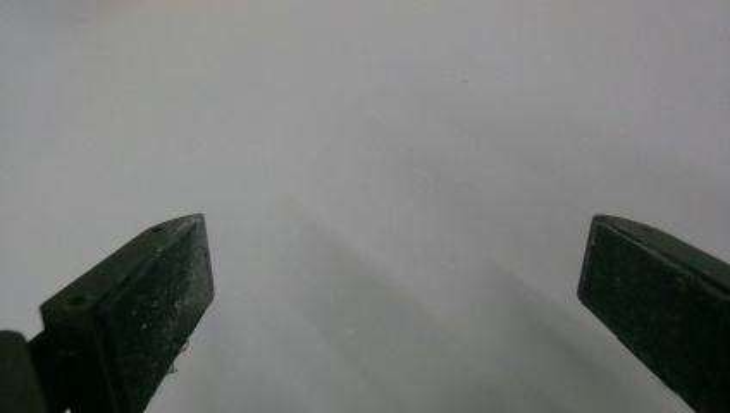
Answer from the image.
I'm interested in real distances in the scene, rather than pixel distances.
* **distance between the point at [131, 117] and the point at [260, 126]:** 6.6 cm
* **camera range to the point at [488, 66]:** 16.2 cm
* **the point at [326, 55] distance to camera:** 17.7 cm
* **3D distance between the point at [488, 66] and the point at [687, 140]:** 7.8 cm
